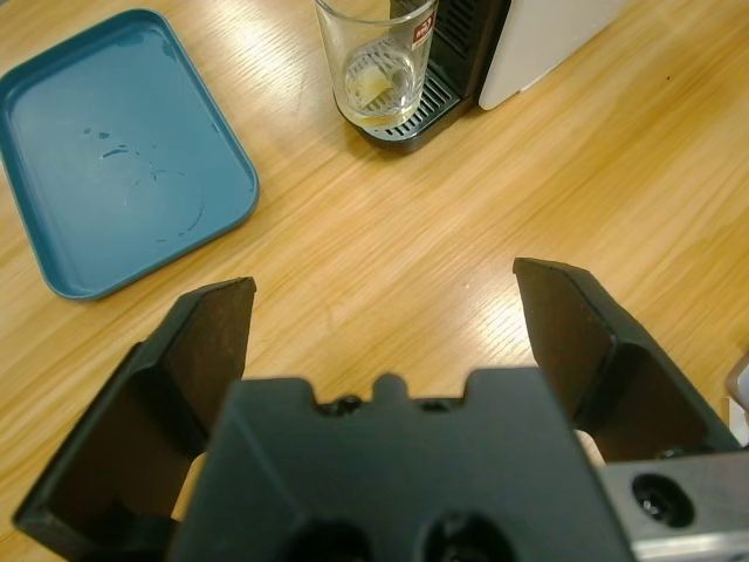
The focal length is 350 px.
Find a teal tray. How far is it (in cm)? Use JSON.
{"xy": [110, 141], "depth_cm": 28.1}
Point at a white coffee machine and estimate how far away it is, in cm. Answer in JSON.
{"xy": [533, 35], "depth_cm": 23.5}
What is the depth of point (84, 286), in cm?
25.6
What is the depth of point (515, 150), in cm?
28.6
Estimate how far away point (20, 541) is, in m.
0.220
